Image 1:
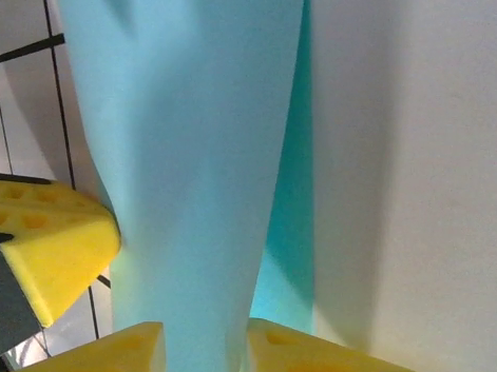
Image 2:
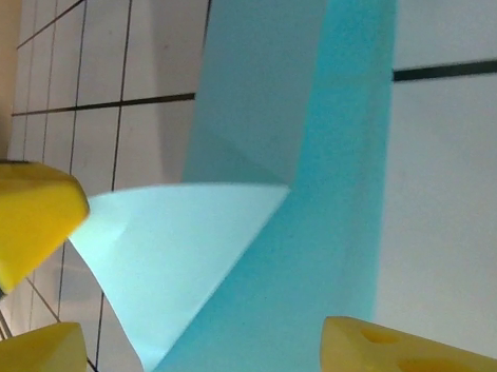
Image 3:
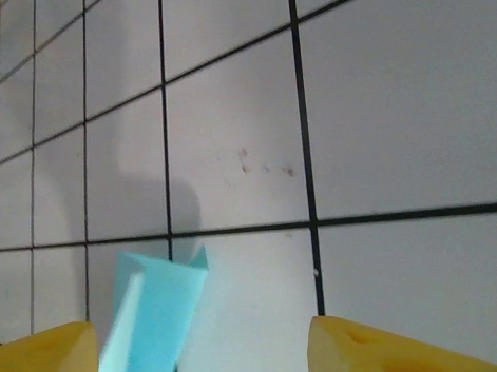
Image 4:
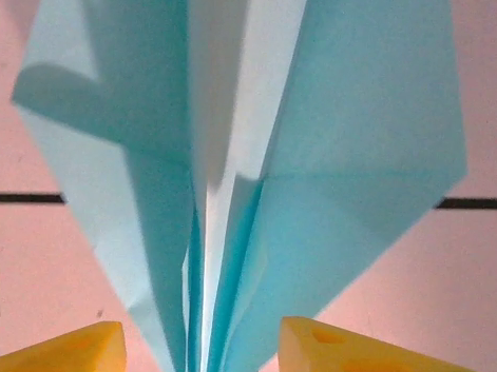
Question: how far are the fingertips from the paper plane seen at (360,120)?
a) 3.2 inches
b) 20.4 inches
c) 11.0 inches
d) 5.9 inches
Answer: a)

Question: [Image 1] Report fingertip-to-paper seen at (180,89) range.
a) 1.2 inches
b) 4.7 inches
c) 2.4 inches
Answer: c)

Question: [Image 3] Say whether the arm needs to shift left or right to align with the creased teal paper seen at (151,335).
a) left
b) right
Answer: a)

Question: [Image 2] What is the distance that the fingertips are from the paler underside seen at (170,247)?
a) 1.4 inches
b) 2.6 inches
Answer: b)

